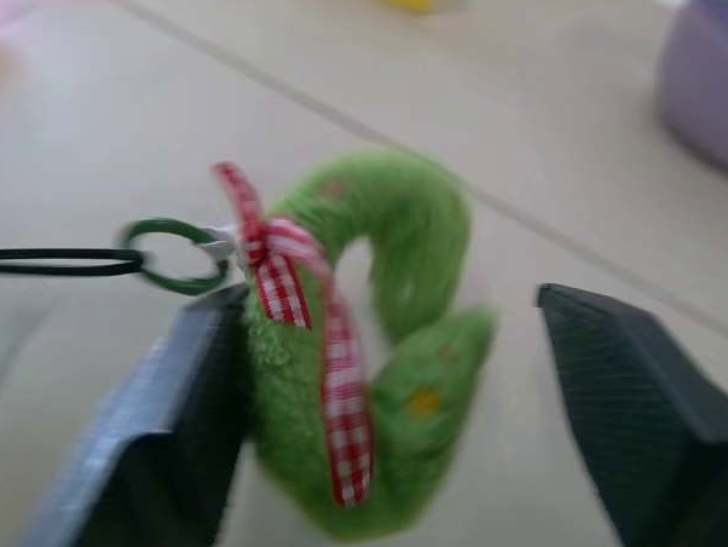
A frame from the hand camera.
The estimated depth of the spot at (267, 304) from the camera is 8 cm.
Between the spot at (573, 429) and the spot at (258, 79), the distance is 18 cm.
The camera's distance to the spot at (353, 124) is greater than its distance to the spot at (300, 368) by 12 cm.
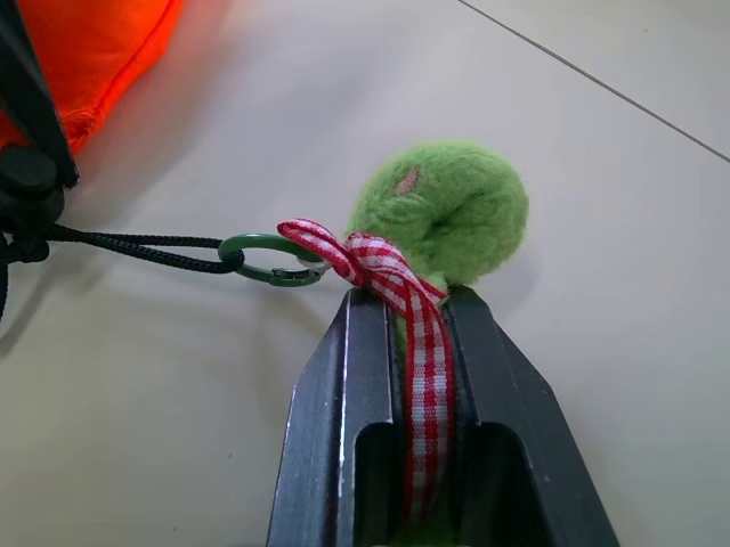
The estimated depth of the green plush toggle @ (446, 210) from the camera is 9 cm.
Between the green plush toggle @ (446, 210) and the spot at (481, 359), the distance is 3 cm.
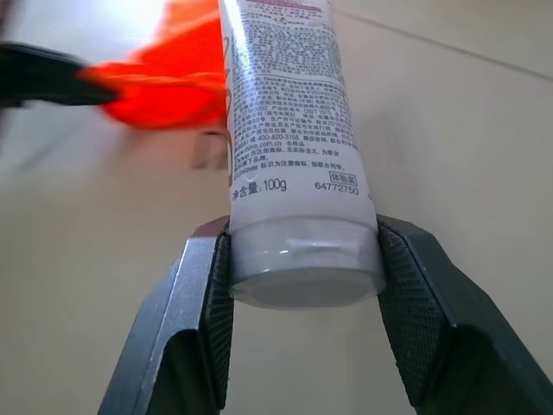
The estimated depth of the tube @ (290, 130) from the camera is 9 cm.
Between the spot at (429, 348) and the tube @ (290, 130), the distance is 6 cm.
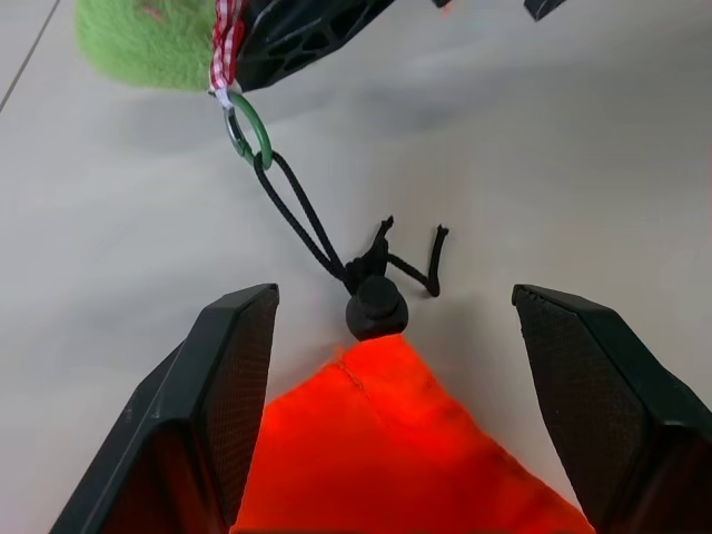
The estimated depth of the orange pouch @ (389, 446) from the camera is 10 cm.
Between the spot at (256, 367) and the spot at (442, 475), the distance is 5 cm.
